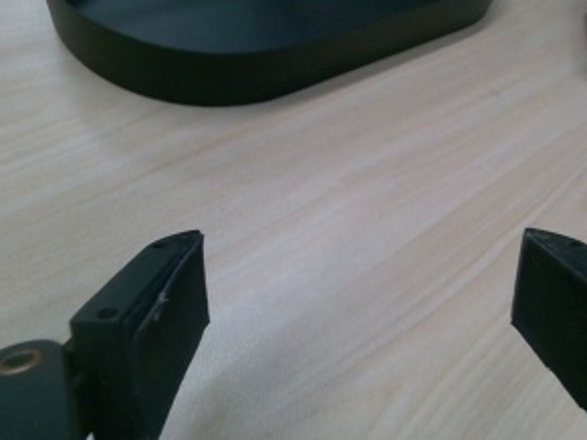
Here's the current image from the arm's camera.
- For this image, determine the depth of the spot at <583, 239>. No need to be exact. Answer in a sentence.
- It's about 193 mm away.
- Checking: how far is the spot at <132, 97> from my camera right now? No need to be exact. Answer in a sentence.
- It's about 198 mm away.
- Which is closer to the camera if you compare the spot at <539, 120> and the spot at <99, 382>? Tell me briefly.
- Should be the spot at <99, 382>.
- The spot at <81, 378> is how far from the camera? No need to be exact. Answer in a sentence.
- Its depth is about 65 mm.
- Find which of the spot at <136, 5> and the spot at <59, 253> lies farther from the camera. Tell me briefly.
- Farther: the spot at <136, 5>
